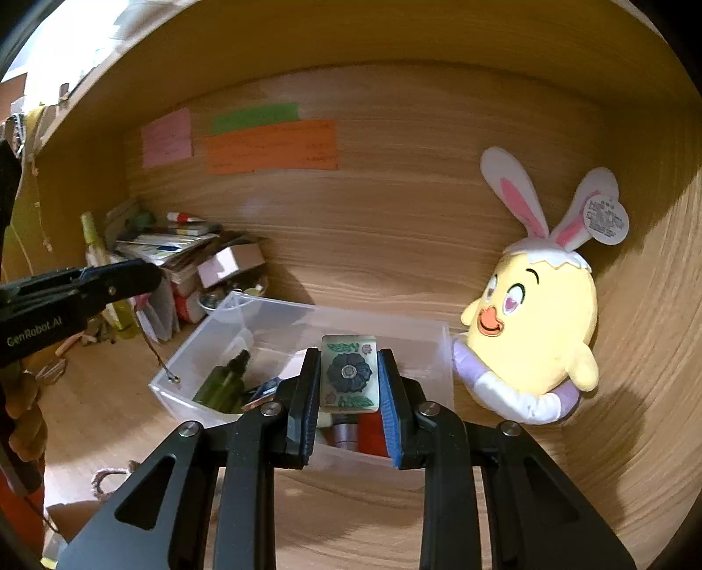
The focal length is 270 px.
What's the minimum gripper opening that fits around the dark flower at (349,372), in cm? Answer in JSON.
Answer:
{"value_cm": 1.9}
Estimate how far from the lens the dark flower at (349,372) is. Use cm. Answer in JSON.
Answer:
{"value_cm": 11.3}
